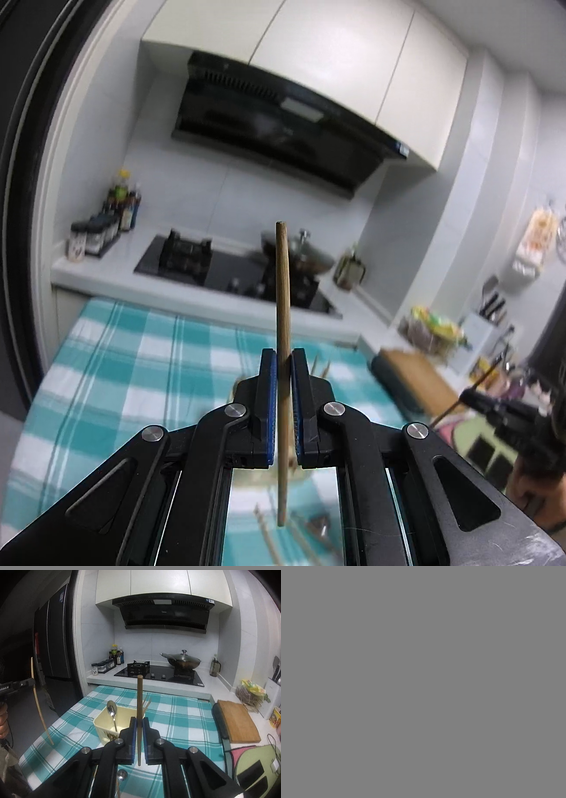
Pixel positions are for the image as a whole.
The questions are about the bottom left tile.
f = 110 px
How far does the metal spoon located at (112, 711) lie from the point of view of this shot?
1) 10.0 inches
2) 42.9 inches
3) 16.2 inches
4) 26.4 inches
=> 3)
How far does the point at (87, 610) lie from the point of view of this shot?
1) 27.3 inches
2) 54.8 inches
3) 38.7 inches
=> 1)
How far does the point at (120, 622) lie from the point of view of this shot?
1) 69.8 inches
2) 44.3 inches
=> 2)
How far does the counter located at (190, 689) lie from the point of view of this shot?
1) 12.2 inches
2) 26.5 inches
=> 2)
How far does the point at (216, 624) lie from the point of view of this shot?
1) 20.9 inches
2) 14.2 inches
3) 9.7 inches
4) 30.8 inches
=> 4)
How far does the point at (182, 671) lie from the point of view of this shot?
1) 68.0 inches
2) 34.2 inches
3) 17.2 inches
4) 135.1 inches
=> 2)
